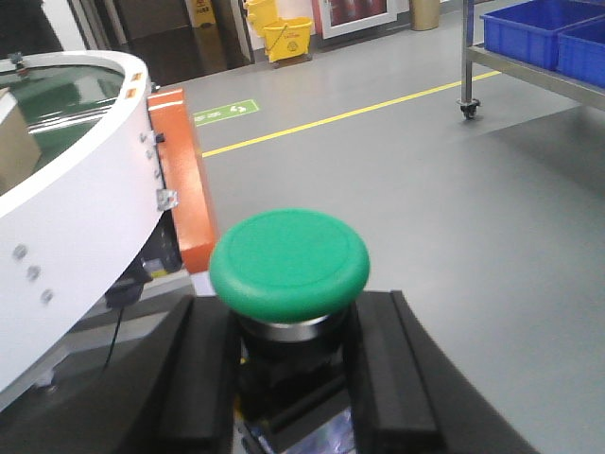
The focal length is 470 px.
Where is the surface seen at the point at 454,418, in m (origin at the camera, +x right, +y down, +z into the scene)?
(0.025, 0.032, 0.072)

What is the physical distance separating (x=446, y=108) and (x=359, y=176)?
2.774 ft

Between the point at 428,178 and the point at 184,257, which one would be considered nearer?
the point at 184,257

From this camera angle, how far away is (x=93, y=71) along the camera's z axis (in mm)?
1531

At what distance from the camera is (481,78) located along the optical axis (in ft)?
9.724

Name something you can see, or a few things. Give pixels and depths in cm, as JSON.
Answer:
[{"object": "green button", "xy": [288, 263], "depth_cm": 10.1}]

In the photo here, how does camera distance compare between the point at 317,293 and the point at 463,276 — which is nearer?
the point at 317,293

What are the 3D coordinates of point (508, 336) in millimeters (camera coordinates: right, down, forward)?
(613, 367, 1341)

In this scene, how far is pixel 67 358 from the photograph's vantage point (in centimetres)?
154.0

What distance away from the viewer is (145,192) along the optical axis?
993 millimetres

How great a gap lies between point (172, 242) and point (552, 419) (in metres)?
0.993

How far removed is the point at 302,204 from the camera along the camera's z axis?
82.30 inches

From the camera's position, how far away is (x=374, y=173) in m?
2.220

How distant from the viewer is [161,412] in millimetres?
79

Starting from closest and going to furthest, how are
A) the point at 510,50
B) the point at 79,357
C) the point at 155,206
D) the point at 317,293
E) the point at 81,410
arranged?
1. the point at 81,410
2. the point at 317,293
3. the point at 155,206
4. the point at 79,357
5. the point at 510,50

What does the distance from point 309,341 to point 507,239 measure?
5.729 feet

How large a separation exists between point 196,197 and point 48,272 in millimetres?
390

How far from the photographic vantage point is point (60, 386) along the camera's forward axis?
4.798 feet
